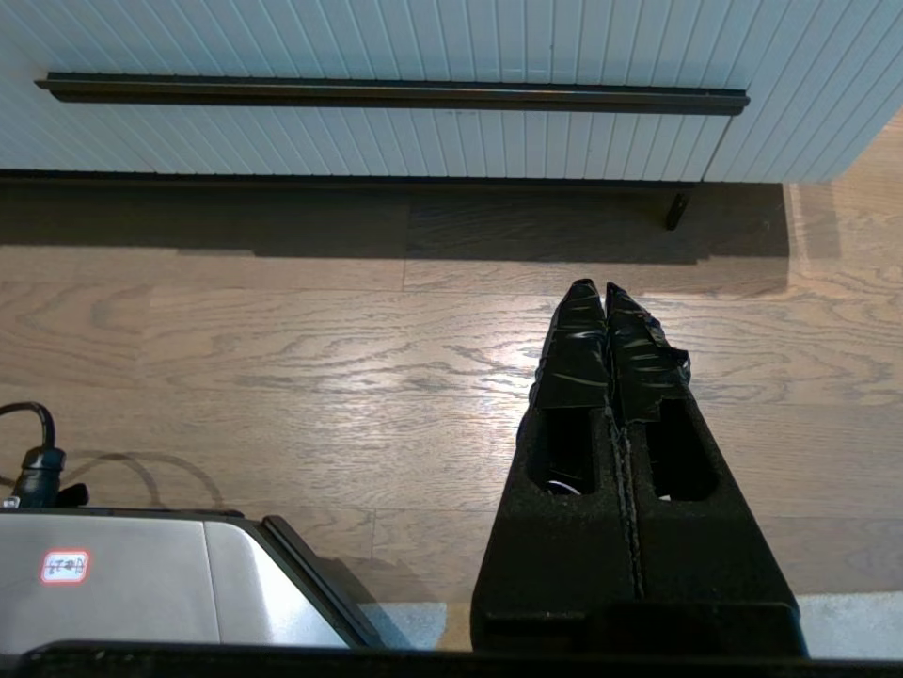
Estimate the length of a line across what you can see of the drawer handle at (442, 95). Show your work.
True size ≈ 59.7 cm
Edges: (38, 87), (747, 102)
Size in the image = sqrt((747 - 38)^2 + (102 - 87)^2) = 709 px
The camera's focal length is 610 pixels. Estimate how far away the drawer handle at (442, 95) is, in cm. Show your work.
Depth = focal length * true size / size in the image = 610 * 59.7 / 709 = 51.4 cm
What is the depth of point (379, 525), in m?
0.674
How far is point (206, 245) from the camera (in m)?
0.768
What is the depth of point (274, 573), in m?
0.433
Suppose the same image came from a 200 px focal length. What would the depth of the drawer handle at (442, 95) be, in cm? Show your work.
Depth = focal length * true size / size in the image = 200 * 59.7 / 709 = 16.8 cm
